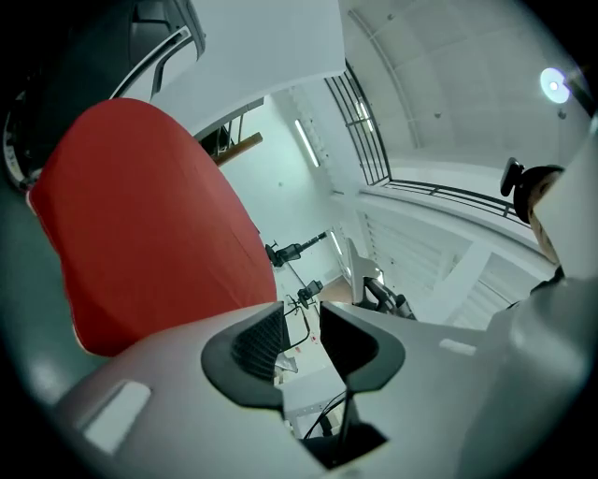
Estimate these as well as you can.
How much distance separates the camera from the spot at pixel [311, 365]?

Roughly 89 inches.

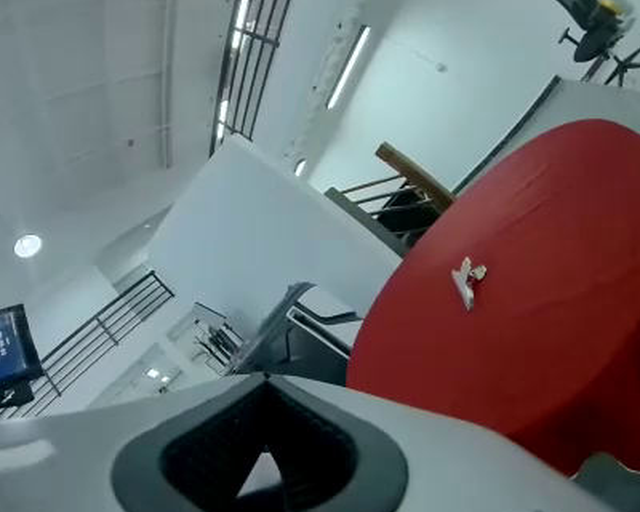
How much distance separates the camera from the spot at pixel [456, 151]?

Roughly 130 inches.

